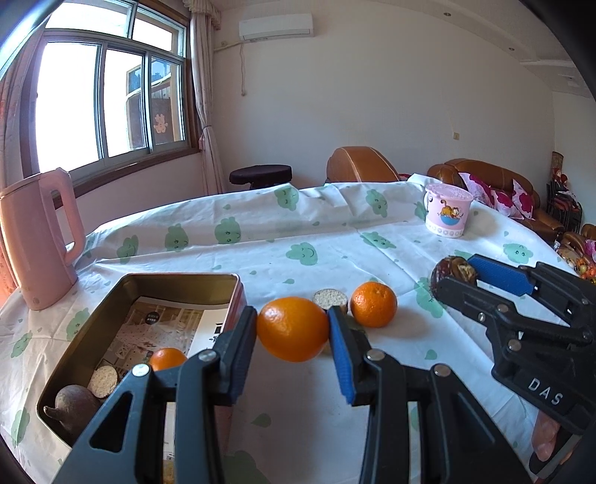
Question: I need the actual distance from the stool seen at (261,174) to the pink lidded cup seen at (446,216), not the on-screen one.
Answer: around 177.1cm

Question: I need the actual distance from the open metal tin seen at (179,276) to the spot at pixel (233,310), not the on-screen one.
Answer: around 8.4cm

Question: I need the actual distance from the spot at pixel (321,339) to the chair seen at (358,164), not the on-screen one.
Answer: around 134.6cm

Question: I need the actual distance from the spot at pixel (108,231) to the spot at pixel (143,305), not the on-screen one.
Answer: around 22.4cm

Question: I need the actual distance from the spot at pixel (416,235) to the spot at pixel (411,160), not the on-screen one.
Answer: around 239.8cm

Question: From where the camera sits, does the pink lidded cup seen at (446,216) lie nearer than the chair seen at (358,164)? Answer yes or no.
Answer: yes

